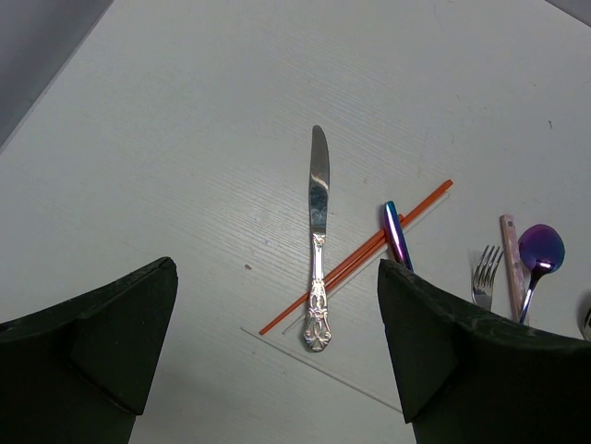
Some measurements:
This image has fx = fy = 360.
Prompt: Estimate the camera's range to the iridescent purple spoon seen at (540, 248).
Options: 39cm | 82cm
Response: 39cm

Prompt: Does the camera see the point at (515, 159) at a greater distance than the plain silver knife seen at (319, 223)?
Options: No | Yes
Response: Yes

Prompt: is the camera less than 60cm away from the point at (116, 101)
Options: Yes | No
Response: Yes

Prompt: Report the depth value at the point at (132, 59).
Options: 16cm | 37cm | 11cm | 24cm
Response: 37cm

